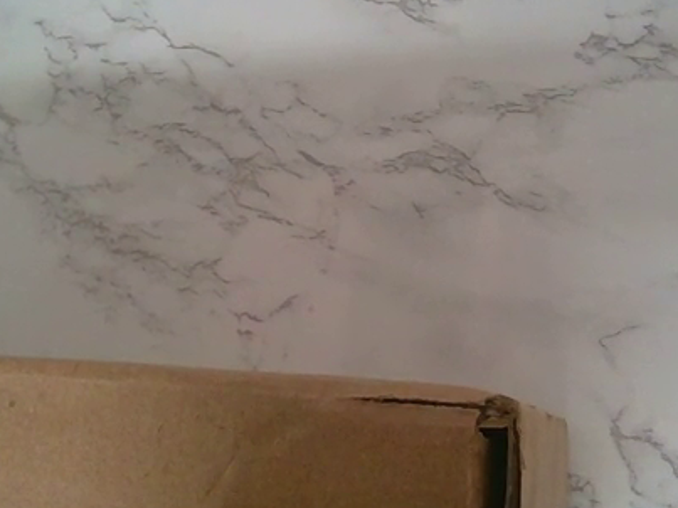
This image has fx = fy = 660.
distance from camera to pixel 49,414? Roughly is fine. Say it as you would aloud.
Eleven centimetres.
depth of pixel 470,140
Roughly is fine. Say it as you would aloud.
Twenty-five centimetres.
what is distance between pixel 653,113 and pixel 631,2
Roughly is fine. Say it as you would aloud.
Four centimetres.
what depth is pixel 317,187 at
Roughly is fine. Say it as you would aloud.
Twenty-seven centimetres.
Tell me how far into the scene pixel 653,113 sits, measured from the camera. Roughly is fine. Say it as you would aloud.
Twenty-three centimetres.
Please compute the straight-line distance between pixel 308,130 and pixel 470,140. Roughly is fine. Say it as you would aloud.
Seven centimetres.
